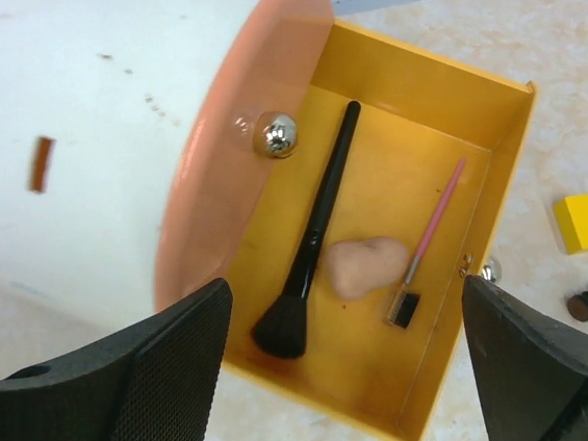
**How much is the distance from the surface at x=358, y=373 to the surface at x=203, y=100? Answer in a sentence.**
Taking depth into account, the surface at x=358, y=373 and the surface at x=203, y=100 are 19.4 centimeters apart.

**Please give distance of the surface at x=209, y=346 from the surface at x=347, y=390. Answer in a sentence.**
Going straight from the surface at x=209, y=346 to the surface at x=347, y=390 covers 17.8 centimeters.

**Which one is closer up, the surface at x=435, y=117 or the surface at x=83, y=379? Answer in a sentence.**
The nearer to the camera, of the surface at x=435, y=117 and the surface at x=83, y=379, is the surface at x=83, y=379.

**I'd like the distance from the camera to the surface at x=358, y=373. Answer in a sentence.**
From the look of it, the surface at x=358, y=373 is 28.3 centimeters from the camera.

